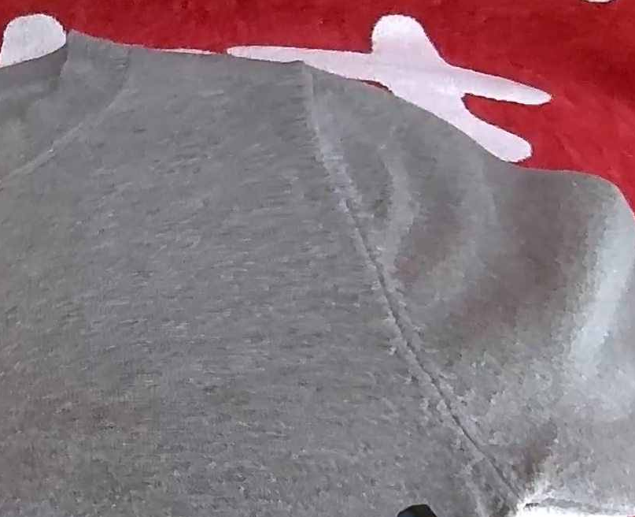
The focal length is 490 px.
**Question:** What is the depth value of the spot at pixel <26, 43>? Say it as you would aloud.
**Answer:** Two hundred three millimetres.

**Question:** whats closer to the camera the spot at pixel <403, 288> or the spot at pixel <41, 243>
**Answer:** The spot at pixel <41, 243>.

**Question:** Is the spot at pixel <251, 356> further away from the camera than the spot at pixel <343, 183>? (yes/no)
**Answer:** No.

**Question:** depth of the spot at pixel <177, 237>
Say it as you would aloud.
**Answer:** One hundred fifty-seven millimetres.

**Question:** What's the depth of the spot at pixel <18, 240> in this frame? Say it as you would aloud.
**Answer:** One hundred forty-four millimetres.

